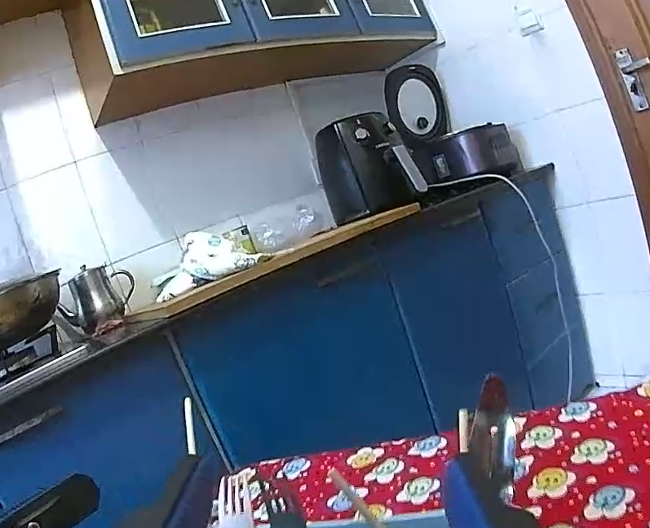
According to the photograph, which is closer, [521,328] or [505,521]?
[505,521]

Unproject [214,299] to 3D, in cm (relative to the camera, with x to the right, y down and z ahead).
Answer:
(-18.4, 5.7, 81.6)

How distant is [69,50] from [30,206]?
0.473 m

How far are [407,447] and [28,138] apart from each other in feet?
3.947

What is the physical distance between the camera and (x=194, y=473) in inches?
4.09

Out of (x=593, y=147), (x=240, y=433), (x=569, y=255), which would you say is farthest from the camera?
(x=569, y=255)

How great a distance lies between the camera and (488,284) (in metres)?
1.239

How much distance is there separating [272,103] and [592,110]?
977mm

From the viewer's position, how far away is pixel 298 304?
917 mm

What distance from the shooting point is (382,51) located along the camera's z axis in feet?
5.145

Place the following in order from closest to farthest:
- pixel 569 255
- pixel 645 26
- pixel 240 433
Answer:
pixel 240 433 → pixel 645 26 → pixel 569 255

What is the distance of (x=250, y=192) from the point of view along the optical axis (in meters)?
1.462

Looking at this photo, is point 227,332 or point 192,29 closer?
point 227,332

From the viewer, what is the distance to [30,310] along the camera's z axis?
2.668 feet

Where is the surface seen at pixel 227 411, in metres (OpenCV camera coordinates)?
(-0.166, 0.247, 0.813)

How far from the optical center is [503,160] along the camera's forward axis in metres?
1.427

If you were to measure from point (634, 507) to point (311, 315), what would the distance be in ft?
2.308

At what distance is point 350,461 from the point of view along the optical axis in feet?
1.671

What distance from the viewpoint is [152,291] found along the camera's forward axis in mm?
1263

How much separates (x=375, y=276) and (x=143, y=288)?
0.619 metres

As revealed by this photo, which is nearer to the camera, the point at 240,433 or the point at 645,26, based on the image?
the point at 240,433

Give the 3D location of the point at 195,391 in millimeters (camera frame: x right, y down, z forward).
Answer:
(-216, 208, 791)

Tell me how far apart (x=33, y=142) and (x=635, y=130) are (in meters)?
1.622
